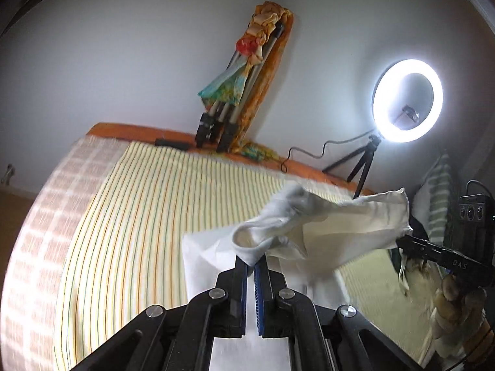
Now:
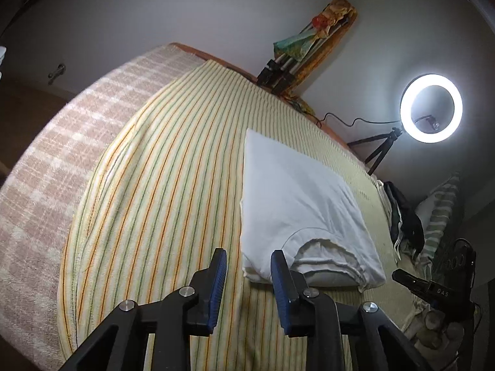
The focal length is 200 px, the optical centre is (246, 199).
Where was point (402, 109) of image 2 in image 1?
[375, 112]
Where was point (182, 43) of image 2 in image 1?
[105, 122]
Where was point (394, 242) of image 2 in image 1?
[398, 271]
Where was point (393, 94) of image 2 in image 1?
[361, 98]
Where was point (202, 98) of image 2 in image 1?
[124, 219]
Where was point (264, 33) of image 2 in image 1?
[187, 81]
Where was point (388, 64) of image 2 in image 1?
[347, 66]
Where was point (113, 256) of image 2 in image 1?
out of view
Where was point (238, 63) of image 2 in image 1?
[171, 126]
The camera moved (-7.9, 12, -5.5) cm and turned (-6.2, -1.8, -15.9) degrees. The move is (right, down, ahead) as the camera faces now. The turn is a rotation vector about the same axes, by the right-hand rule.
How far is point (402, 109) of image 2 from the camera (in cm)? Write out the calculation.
In image 1: (375, 112)
Lens distortion: too large to triangulate
Estimated depth ≈ 41.7 cm
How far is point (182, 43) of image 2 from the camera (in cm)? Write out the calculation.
In image 1: (105, 122)
Lens distortion: too large to triangulate
Estimated depth ≈ 39.7 cm
